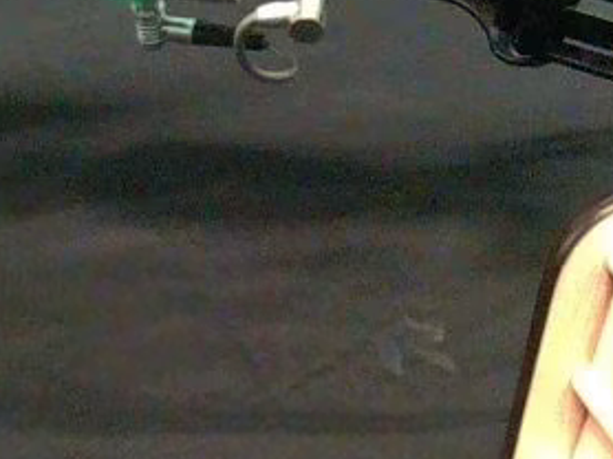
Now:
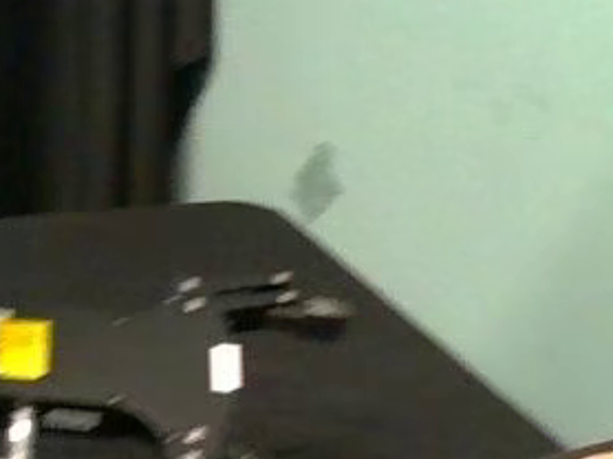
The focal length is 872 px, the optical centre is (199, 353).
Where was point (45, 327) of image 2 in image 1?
out of view
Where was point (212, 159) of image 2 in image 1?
out of view
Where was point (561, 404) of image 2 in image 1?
out of view
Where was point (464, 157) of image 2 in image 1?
out of view
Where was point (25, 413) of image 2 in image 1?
out of view
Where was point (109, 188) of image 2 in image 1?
out of view
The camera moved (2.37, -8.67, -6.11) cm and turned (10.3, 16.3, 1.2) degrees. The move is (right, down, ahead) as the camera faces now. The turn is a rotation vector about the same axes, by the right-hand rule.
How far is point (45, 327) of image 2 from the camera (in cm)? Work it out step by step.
Match in image 1: out of view, so can't triangulate
Depth ≈ 32.2 cm
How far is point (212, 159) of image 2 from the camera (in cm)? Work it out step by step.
Match in image 1: out of view, so can't triangulate
Depth ≈ 95.0 cm
